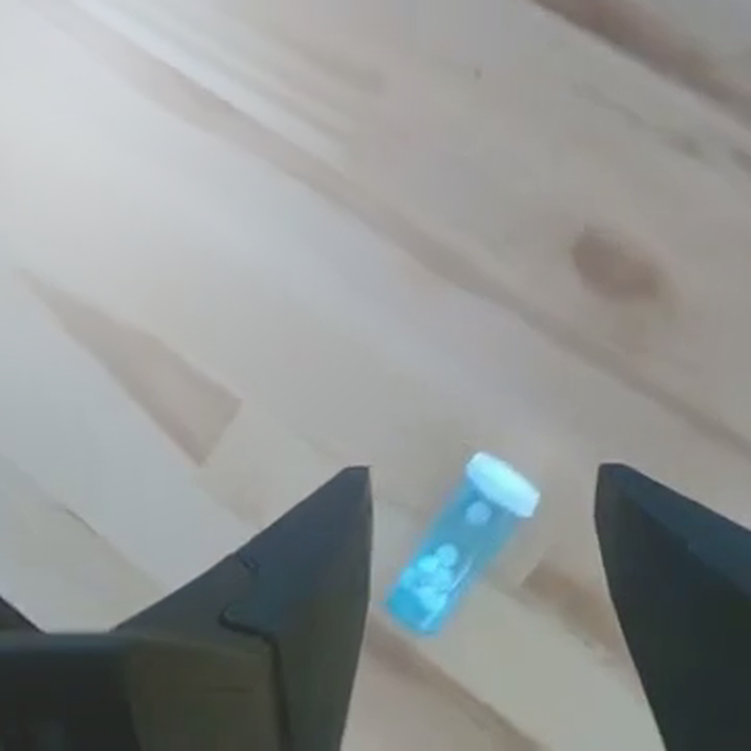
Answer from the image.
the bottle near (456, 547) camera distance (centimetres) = 24.6
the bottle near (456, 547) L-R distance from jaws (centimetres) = left by 0.2
